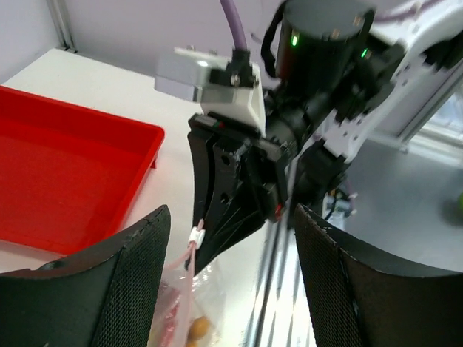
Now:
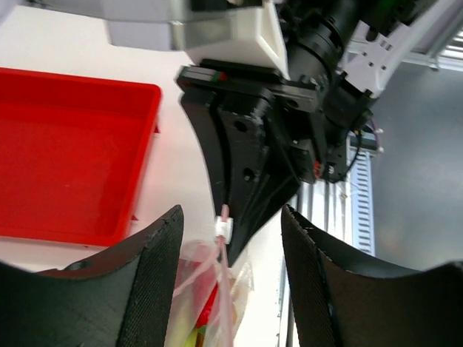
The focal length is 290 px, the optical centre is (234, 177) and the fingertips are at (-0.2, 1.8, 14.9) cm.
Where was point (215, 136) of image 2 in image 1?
[207, 164]
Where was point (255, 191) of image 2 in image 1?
[226, 213]
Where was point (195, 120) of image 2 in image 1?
[195, 150]
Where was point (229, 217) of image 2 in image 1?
[203, 229]
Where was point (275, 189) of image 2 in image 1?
[243, 218]
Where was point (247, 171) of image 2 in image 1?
[224, 195]
